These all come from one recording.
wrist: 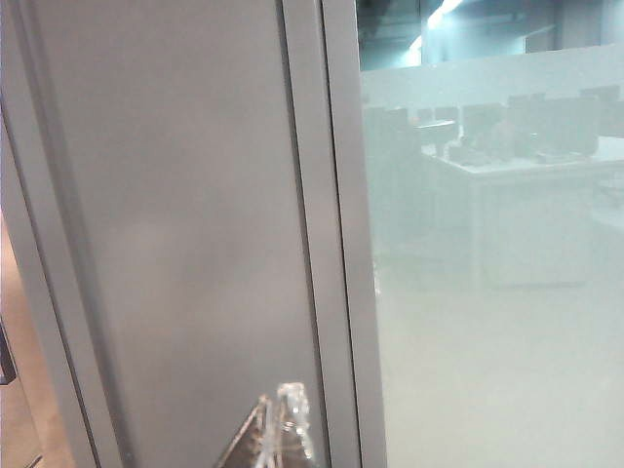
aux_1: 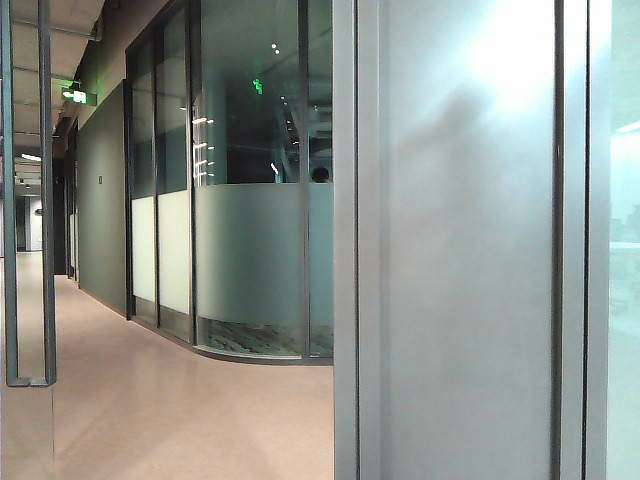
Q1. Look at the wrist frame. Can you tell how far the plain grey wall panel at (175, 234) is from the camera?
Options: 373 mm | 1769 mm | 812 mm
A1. 373 mm

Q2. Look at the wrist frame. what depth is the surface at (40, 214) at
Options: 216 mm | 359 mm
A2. 359 mm

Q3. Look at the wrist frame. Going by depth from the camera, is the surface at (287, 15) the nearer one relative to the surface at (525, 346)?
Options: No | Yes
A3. Yes

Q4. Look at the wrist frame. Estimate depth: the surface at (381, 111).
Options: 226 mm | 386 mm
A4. 386 mm

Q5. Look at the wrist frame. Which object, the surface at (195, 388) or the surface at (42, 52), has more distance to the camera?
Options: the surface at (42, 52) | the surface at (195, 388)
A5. the surface at (195, 388)

